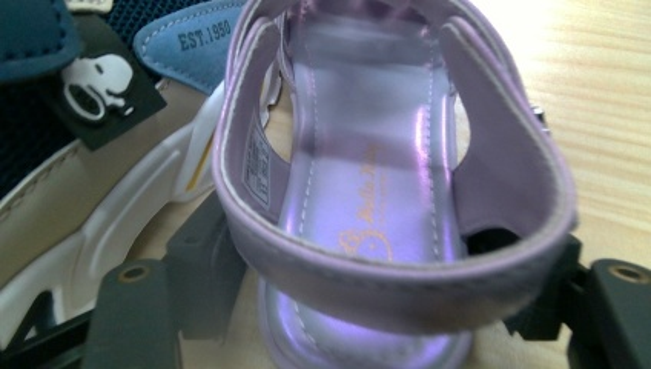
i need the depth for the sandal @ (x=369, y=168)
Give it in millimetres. 100 mm
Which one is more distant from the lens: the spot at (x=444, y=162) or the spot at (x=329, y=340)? The spot at (x=444, y=162)
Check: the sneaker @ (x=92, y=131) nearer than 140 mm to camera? Yes
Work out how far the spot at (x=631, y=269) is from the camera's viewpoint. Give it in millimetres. 59 mm
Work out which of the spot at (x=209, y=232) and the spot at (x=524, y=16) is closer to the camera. The spot at (x=209, y=232)
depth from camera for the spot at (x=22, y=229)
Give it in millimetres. 62 mm
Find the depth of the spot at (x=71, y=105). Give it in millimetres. 61 mm
